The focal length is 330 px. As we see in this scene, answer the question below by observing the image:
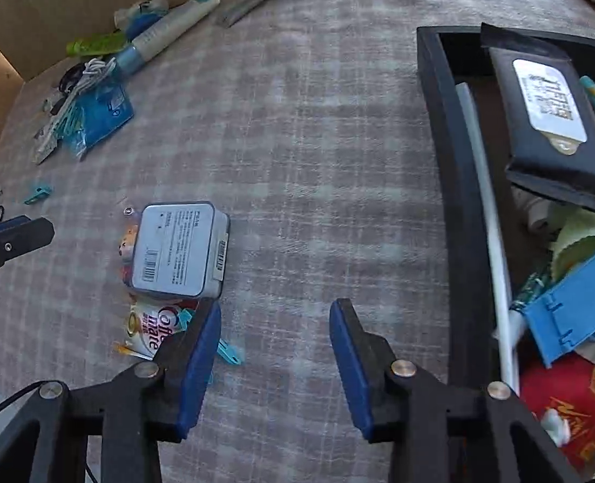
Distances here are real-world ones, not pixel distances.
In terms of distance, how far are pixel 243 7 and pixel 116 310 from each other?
332mm

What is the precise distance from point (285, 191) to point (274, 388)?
13.6 cm

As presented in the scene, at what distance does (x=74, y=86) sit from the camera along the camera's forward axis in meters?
0.34

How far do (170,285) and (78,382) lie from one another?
0.16 metres

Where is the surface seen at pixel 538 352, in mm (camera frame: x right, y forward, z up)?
(124, 131, -59)

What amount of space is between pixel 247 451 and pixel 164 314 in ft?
0.38

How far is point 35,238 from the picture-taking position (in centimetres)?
16.3

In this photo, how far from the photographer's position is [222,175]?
0.25 meters

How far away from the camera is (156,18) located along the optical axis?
1.015 ft

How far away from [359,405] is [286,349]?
13.6 cm

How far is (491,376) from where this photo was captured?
0.427 ft

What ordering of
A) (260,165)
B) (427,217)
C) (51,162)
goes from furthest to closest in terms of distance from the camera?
(51,162) → (260,165) → (427,217)

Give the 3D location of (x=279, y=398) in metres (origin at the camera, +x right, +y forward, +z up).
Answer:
(-0.010, 0.199, -0.102)

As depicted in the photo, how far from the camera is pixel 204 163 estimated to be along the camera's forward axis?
0.851ft

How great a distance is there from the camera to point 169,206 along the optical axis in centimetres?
22.9

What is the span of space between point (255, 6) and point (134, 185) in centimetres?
23.5

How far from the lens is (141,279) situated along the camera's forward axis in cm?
22.0

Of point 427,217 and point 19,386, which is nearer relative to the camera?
point 427,217

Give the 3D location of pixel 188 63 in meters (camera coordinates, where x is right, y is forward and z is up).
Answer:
(-0.113, 0.301, 0.186)

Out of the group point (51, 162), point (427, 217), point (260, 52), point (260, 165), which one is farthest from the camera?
point (51, 162)

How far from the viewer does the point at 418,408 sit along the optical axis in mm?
65

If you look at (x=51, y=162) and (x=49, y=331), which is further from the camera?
(x=51, y=162)

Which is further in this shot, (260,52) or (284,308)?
(260,52)
